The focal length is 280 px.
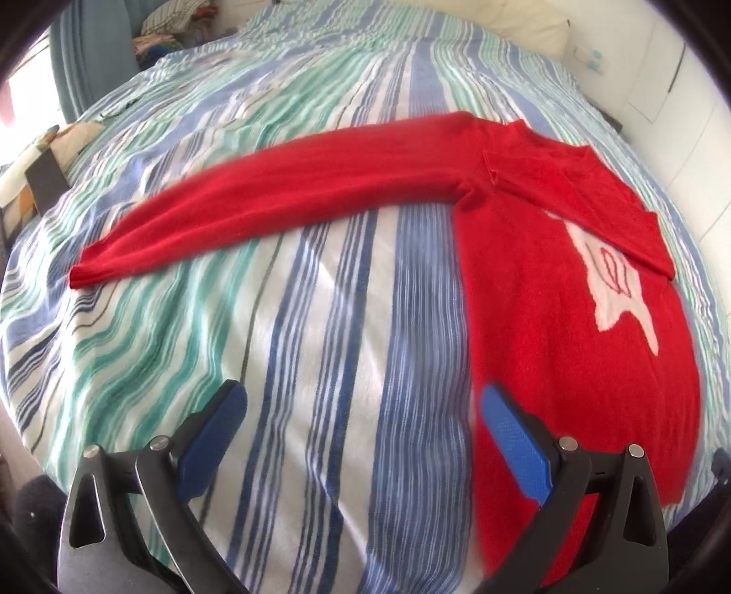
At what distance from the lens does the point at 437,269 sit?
0.171 m

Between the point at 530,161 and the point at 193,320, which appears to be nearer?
the point at 193,320

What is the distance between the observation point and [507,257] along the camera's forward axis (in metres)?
0.177

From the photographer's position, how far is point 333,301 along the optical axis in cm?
15.2

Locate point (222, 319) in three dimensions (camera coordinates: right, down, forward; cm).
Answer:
(-7.7, 1.0, 14.1)

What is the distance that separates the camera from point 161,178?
200 millimetres

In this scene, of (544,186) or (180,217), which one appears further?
(544,186)

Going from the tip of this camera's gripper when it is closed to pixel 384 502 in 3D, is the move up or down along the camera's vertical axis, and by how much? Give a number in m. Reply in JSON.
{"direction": "down", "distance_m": 0.055}

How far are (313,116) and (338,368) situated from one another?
270mm

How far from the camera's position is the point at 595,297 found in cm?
16.5

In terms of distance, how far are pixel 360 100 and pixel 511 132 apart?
0.201 m

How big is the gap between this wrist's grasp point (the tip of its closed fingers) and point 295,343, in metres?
0.037

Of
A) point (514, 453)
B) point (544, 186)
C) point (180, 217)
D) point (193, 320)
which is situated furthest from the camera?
point (544, 186)

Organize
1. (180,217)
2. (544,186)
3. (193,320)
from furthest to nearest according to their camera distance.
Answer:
(544,186)
(180,217)
(193,320)

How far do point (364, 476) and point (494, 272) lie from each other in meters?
0.144

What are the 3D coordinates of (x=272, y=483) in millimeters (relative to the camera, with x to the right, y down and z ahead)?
(-39, 80, 100)

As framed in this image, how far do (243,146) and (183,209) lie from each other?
0.324 feet

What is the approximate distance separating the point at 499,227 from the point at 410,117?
179 millimetres

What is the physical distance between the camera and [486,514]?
3.87 inches

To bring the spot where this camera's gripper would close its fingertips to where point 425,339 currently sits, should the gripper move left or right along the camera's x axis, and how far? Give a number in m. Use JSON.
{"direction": "right", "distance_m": 0.034}

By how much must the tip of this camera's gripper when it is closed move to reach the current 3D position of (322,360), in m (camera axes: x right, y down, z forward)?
(-0.019, -0.006, 0.005)

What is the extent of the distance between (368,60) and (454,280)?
54.9cm

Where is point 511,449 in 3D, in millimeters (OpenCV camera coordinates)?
(50, 49, 75)

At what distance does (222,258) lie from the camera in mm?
159

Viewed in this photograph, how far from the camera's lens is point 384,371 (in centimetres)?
13.6

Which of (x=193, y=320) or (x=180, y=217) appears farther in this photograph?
(x=180, y=217)

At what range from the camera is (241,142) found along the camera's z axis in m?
0.224
